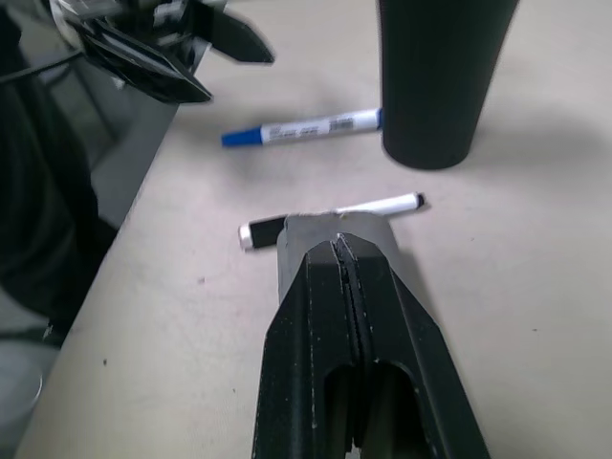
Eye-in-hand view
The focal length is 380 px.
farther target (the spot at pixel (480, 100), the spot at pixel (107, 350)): The spot at pixel (480, 100).
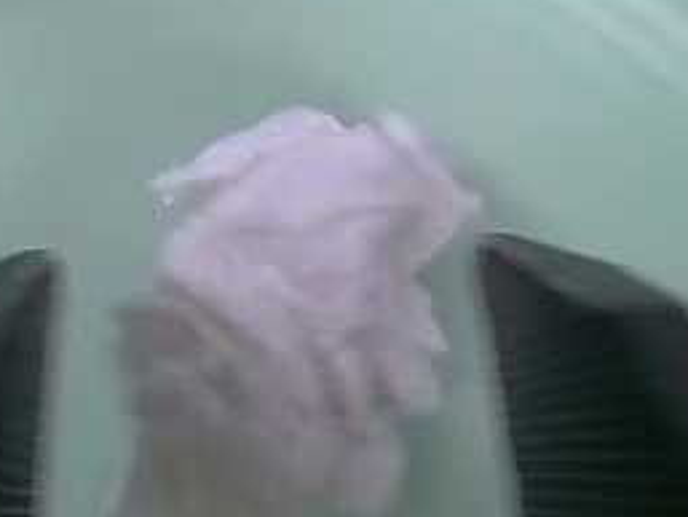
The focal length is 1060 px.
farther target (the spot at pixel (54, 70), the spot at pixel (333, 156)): The spot at pixel (54, 70).
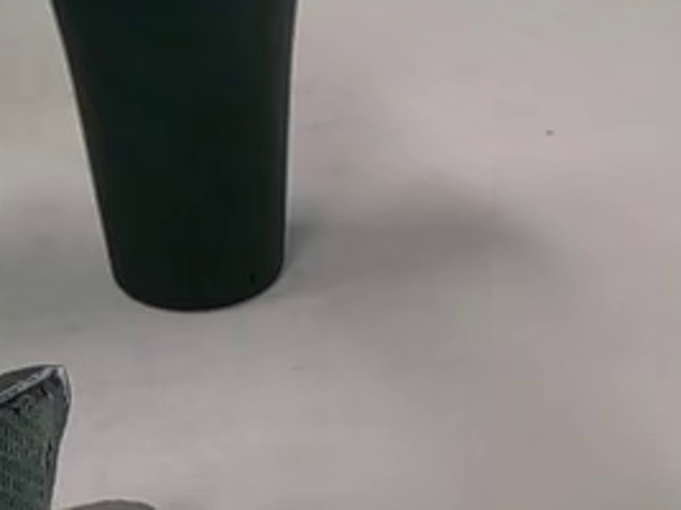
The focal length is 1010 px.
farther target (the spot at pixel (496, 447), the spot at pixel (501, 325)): The spot at pixel (501, 325).
